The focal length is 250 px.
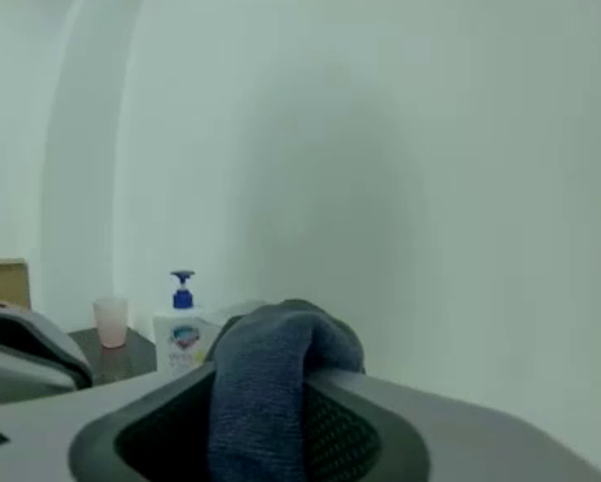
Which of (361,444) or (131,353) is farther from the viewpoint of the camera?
(131,353)

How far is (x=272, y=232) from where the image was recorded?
0.367 meters

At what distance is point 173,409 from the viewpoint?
6.3cm

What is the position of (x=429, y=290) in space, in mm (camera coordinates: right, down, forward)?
(148, 55, 277)

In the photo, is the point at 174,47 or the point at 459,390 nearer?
the point at 459,390

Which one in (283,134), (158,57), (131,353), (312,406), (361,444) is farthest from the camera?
(158,57)

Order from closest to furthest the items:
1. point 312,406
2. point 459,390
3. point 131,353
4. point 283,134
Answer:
point 312,406
point 459,390
point 283,134
point 131,353

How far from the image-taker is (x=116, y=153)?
57.6cm

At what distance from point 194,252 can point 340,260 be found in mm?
275

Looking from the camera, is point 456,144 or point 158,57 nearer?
point 456,144

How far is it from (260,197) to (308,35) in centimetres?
27.5

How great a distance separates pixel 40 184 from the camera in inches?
16.08

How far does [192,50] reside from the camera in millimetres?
449

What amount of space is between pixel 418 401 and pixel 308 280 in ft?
0.892

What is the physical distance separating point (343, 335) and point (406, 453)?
0.062 meters

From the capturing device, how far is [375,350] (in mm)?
299

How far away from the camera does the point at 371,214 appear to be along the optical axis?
307 mm

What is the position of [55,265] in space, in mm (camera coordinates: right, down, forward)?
(-603, 63, 437)

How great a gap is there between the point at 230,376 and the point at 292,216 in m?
0.286

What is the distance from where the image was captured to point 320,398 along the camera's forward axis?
3.03 inches

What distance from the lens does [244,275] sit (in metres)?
0.388

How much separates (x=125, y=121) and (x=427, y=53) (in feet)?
2.418

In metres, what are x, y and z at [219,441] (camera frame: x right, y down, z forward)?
(-0.024, 0.067, 0.067)
